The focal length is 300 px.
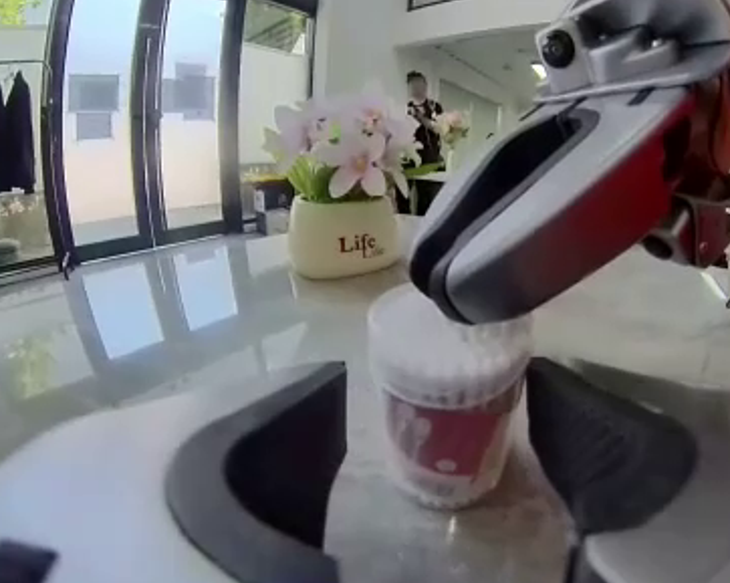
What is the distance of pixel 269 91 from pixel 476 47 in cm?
301.6

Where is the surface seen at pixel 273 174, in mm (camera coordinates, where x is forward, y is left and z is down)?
(2900, 946, -1129)

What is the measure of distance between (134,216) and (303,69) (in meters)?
2.14

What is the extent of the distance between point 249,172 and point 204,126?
594 millimetres

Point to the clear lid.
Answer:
[448,335]

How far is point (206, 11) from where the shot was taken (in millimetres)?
1832

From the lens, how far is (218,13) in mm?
1904

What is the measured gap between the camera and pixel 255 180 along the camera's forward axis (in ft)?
8.86

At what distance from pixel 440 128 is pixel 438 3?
299.6 cm

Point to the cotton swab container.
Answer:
[446, 416]

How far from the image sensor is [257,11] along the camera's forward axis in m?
2.08

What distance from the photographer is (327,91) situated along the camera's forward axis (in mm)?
2734

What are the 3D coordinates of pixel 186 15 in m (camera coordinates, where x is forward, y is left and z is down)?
(1.758, 1.601, -2.124)

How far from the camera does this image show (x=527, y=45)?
2724 millimetres

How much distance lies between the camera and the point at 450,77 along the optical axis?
4.03m

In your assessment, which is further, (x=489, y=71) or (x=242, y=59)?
(x=489, y=71)

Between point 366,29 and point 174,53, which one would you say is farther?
point 366,29

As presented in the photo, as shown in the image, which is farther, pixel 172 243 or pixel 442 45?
pixel 442 45

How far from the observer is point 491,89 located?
497.3 centimetres
